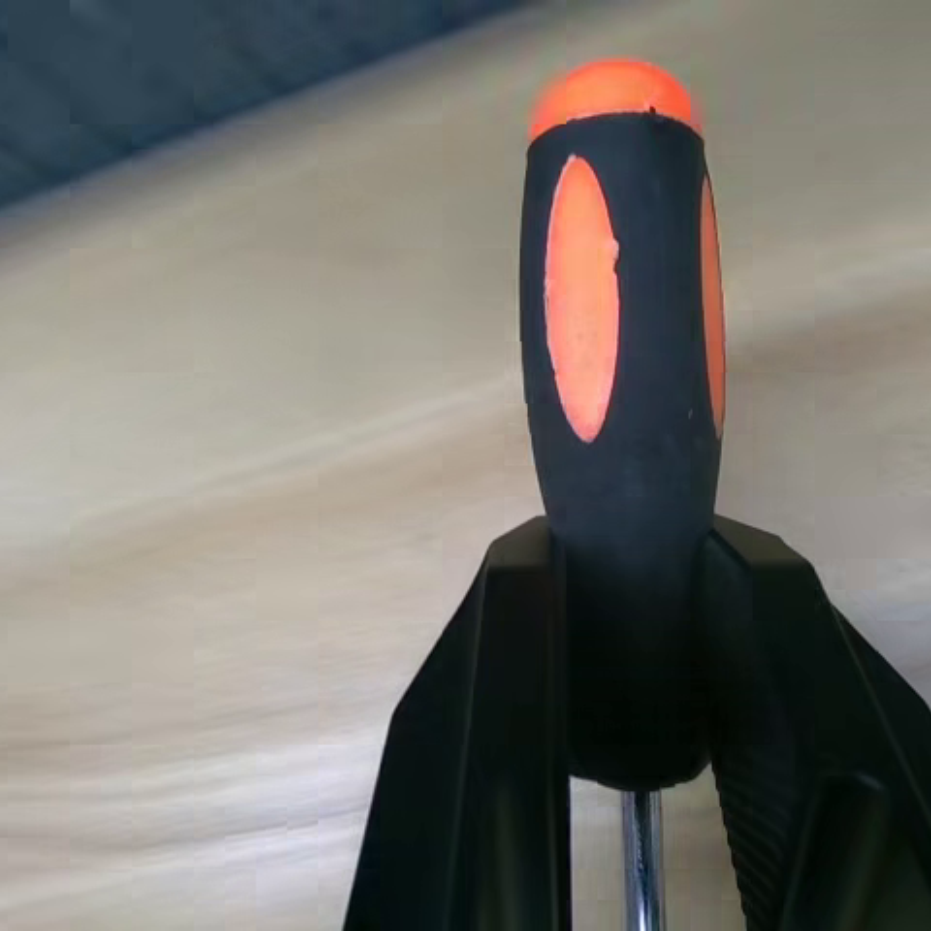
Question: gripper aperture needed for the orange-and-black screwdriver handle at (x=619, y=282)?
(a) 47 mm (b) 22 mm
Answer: (b) 22 mm

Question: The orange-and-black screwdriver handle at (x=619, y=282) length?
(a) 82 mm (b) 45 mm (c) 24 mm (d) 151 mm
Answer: (a) 82 mm

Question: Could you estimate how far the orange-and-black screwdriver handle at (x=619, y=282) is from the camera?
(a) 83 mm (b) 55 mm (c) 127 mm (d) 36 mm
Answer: (a) 83 mm

